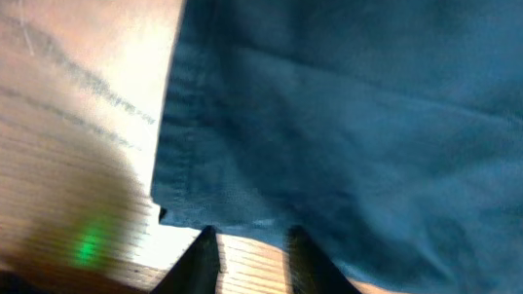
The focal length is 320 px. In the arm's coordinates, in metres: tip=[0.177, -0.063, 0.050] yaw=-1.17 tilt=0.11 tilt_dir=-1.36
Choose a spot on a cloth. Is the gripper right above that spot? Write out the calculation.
Cloth: at (362, 118)
Going straight down, the gripper lands at: (237, 138)
Gap right in the picture ≈ 0.059 m
Gap up in the picture ≈ 0.010 m
Picture right, in the arm's axes = (cos(yaw), sin(yaw)) = (cos(-1.17), sin(-1.17)) = (0.390, -0.921)
Picture up, in the arm's axes = (-sin(yaw), cos(yaw)) = (0.921, 0.390)
Move = gap right × picture right + gap up × picture up = 0.059 × (0.390, -0.921) + 0.010 × (0.921, 0.390) = (0.032, -0.050) m
Target = tip + move = (0.177, -0.063) + (0.032, -0.050) = (0.209, -0.113) m
Distance to move = √(0.032² + (-0.050)²) = 0.059 m
Lined up (within 0.02 m)? 0.059 ≥ 0.02, so no
